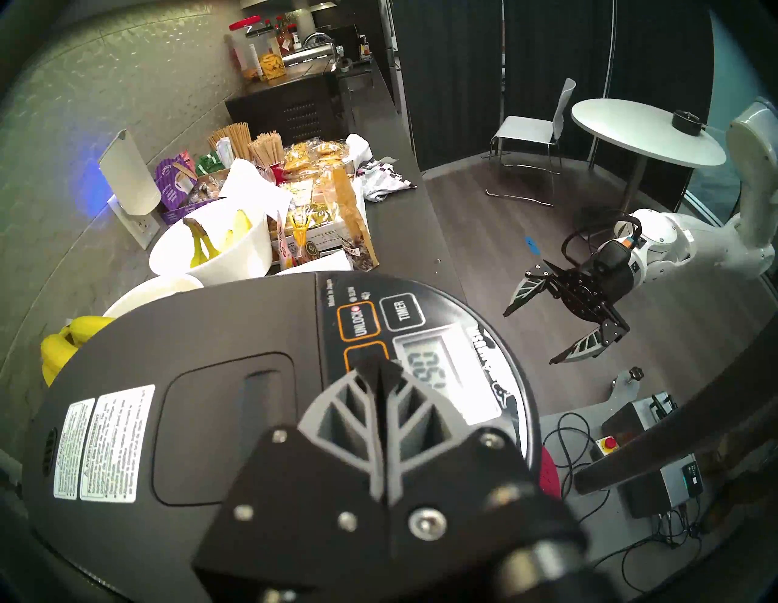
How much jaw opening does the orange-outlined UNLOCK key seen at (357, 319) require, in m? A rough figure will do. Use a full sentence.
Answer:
A grasp on the orange-outlined UNLOCK key seen at (357, 319) requires a jaw opening of about 0.02 meters.
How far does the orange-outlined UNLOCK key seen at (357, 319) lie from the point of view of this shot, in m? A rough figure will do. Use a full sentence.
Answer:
The photo places the orange-outlined UNLOCK key seen at (357, 319) at a depth of 0.14 meters.
